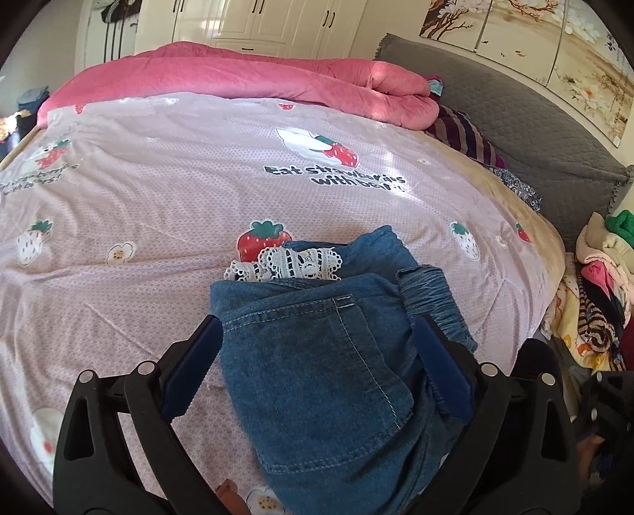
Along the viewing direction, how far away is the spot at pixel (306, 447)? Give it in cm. about 9.4 cm
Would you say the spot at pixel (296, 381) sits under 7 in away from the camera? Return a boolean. true
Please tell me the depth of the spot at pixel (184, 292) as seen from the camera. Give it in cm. about 17.7 cm
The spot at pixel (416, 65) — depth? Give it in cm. about 133.8 cm
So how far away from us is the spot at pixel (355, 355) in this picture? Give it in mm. about 125 mm
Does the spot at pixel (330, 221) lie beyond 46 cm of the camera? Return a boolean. false
